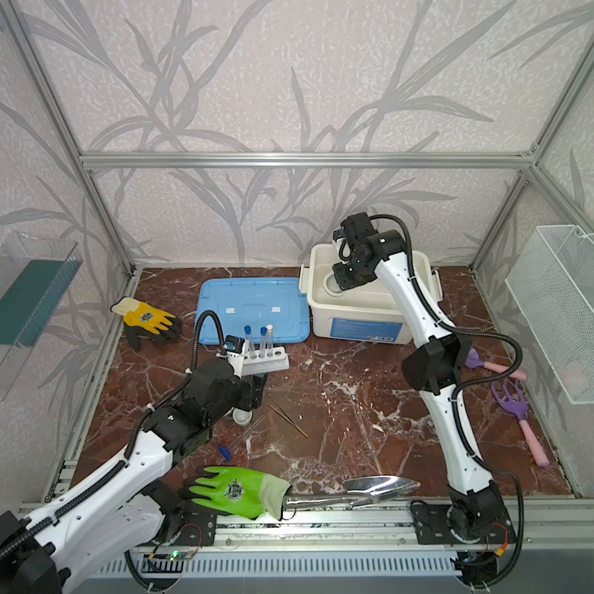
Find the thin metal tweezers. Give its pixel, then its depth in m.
(284, 415), 0.903 m
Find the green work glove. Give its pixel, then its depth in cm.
(252, 494), 78.6 cm
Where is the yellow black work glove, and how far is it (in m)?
(142, 322), 1.065 m
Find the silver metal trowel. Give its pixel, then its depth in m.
(358, 492), 0.800 m
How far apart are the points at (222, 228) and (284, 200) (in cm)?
22.6
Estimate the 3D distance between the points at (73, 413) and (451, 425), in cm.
92.5
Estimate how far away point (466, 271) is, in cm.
125.1
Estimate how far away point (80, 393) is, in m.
1.006
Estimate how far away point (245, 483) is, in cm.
79.6
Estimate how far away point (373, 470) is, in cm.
83.1
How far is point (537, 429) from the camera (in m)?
0.893
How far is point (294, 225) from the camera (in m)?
1.174
